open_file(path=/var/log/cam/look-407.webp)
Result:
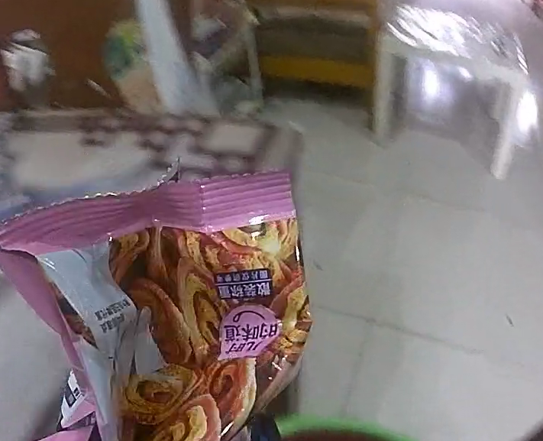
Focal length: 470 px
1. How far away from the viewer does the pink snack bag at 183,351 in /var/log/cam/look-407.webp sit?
4.0 inches
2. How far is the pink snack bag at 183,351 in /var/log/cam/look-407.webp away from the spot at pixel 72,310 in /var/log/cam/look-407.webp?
1.1 inches
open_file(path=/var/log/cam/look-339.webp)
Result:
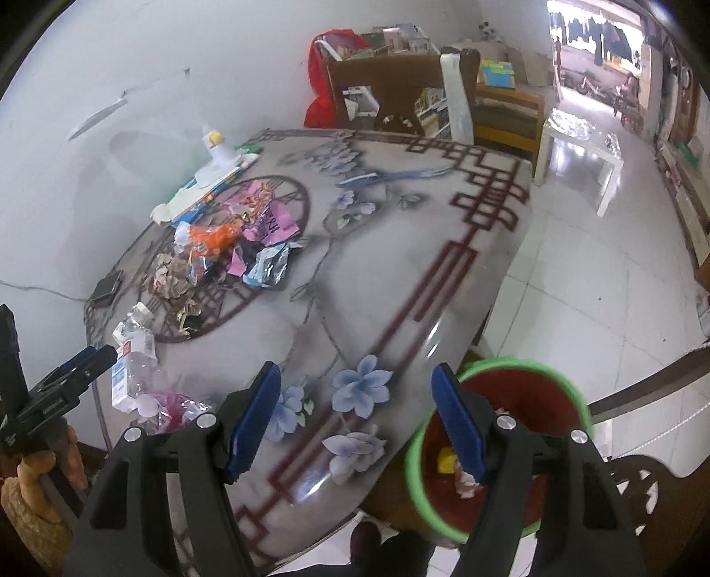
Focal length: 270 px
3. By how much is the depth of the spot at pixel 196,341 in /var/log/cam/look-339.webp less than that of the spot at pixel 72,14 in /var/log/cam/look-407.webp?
8.9 inches
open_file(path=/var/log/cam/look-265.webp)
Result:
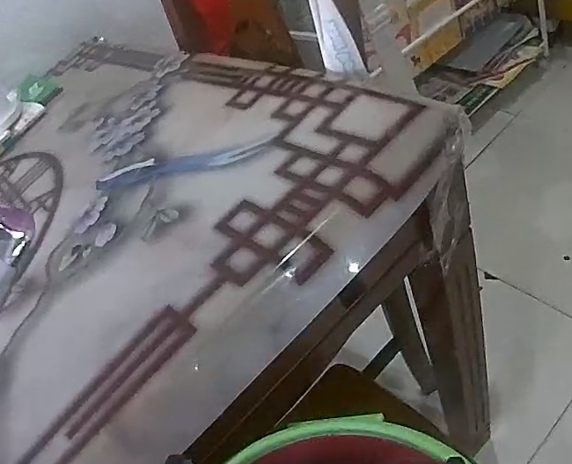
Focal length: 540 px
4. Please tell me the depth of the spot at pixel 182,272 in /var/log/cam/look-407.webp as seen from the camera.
4.2 inches
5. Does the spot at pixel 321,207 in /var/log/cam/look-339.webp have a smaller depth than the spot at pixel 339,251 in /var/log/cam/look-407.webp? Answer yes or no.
yes
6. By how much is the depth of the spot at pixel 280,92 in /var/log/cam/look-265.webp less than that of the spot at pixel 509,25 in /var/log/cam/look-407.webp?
104.0 inches
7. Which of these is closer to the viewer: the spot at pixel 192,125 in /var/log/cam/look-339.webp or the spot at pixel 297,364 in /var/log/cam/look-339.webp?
the spot at pixel 297,364 in /var/log/cam/look-339.webp
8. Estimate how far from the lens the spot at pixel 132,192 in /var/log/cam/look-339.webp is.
23.0 inches
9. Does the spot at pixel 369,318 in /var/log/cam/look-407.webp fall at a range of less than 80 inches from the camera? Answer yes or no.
yes
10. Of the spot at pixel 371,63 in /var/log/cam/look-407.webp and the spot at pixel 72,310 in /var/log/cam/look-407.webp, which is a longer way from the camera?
the spot at pixel 371,63 in /var/log/cam/look-407.webp
